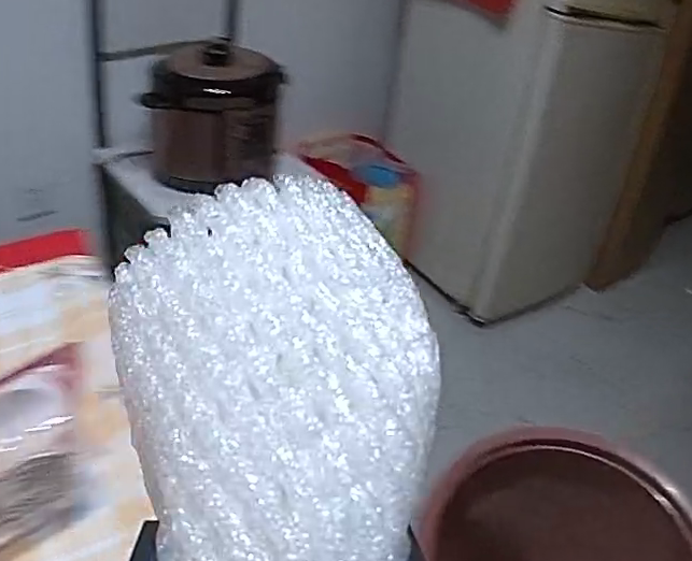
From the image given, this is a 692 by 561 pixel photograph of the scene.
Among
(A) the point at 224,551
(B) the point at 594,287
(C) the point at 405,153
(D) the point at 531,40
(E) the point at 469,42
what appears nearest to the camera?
(A) the point at 224,551

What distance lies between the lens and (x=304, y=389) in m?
0.108

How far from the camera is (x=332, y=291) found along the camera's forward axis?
0.394 feet

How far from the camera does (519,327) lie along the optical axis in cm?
179.4

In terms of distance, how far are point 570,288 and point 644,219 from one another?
33.1 centimetres

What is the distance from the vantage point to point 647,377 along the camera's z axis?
1711mm

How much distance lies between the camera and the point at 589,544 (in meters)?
0.544

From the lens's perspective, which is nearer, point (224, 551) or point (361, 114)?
point (224, 551)

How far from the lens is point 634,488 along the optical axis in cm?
50.9

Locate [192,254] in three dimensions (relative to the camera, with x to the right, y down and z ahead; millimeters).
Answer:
(-29, -5, 122)

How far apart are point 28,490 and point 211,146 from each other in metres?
0.972

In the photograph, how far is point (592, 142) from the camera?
158.2 centimetres

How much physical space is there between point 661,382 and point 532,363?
0.406m

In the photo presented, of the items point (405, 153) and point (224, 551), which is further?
point (405, 153)

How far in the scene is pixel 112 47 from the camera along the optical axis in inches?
53.53

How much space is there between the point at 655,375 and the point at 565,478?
137.1 centimetres

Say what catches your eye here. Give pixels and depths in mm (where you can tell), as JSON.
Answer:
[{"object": "brown trash bin", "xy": [577, 549], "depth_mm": 553}, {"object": "white foam net sleeve", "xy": [276, 442]}]

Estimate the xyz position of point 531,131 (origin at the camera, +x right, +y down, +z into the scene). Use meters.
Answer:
(0.417, -0.341, 1.432)
